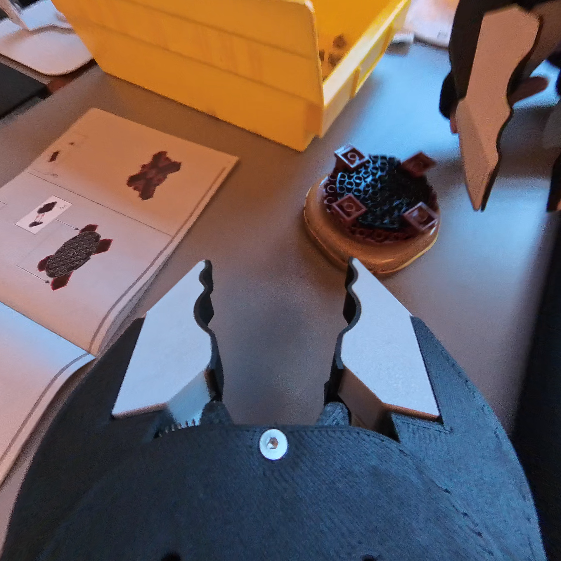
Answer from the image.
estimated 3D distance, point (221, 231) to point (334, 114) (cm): 13.4
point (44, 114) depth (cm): 24.9
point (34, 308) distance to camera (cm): 16.8
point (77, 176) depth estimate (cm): 21.5
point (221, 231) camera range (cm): 19.4
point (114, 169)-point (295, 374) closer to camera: point (295, 374)
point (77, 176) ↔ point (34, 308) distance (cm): 12.5
